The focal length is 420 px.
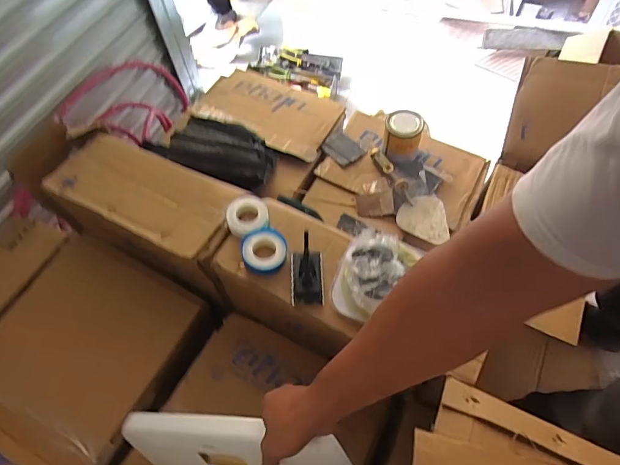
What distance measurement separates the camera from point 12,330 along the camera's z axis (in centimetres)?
80.0

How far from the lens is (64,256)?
0.889 metres

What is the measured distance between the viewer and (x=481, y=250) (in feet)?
1.030

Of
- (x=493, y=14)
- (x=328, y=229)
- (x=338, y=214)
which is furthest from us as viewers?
(x=493, y=14)

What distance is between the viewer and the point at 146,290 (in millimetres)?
855

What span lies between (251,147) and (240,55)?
1159 millimetres

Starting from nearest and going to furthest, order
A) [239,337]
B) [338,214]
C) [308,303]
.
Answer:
[308,303]
[239,337]
[338,214]

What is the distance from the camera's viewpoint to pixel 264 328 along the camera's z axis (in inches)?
31.88

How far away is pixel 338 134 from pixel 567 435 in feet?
2.465

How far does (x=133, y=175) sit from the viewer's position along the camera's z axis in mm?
758

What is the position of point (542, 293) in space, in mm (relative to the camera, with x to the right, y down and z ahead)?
(174, 45, 311)

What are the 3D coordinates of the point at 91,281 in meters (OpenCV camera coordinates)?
(-0.454, 0.102, 0.866)

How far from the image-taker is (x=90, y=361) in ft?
2.608

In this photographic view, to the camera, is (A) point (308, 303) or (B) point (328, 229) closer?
(A) point (308, 303)

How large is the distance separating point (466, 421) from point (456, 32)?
1.889 meters

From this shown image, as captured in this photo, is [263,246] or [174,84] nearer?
[263,246]

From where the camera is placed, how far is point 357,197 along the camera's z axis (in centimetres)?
92.8

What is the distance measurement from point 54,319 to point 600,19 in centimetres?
214.3

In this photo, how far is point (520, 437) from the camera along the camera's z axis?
50.6 cm

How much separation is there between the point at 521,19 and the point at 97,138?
5.576 feet

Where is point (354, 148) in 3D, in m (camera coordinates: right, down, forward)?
(0.108, -0.203, 1.004)

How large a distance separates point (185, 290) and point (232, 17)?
4.952 ft

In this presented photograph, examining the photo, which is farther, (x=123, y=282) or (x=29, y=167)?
(x=123, y=282)
